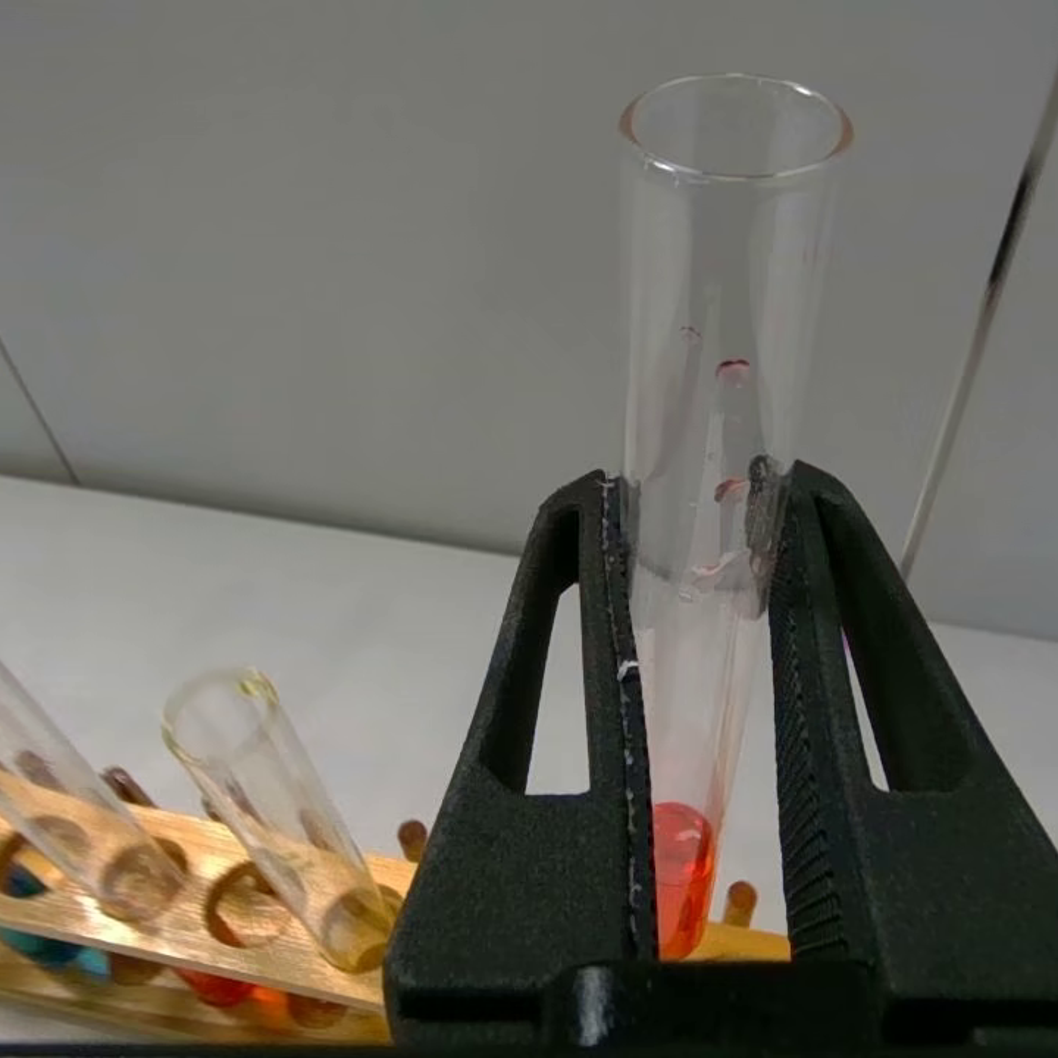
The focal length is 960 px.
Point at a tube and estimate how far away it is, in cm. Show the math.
Pixel: (232, 739)
Edge pixels: (247, 849), (326, 793)
Apparent size = √((326 − 247)² + (849 − 793)²) = 97 px
Physical size ≈ 1.7 cm
Distance = focal length × physical size ÷ apparent size = 960 × 1.7 ÷ 97 = 16.8 cm
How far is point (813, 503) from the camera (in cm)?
12.7
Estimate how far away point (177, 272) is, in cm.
36.8
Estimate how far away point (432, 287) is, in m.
0.347
